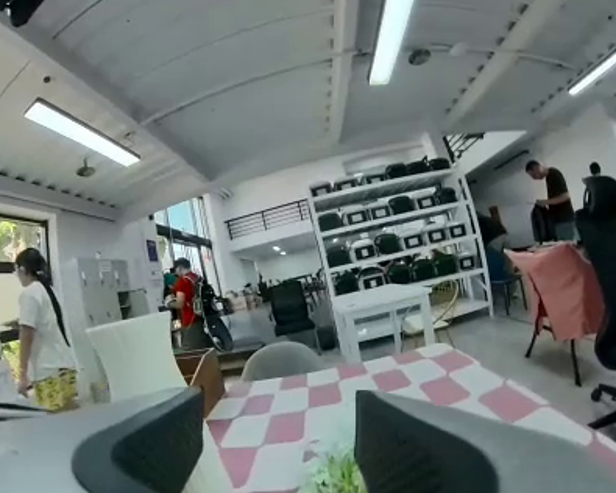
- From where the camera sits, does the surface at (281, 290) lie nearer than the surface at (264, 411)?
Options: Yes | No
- No
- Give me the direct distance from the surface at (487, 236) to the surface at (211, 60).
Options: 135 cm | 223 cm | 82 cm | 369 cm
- 369 cm
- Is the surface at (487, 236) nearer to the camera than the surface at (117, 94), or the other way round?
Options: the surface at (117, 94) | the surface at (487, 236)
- the surface at (117, 94)
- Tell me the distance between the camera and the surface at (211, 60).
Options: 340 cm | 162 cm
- 162 cm
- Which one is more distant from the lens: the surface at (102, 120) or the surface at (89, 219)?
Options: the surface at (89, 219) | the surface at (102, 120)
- the surface at (89, 219)
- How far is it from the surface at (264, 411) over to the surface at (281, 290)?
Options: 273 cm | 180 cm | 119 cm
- 273 cm
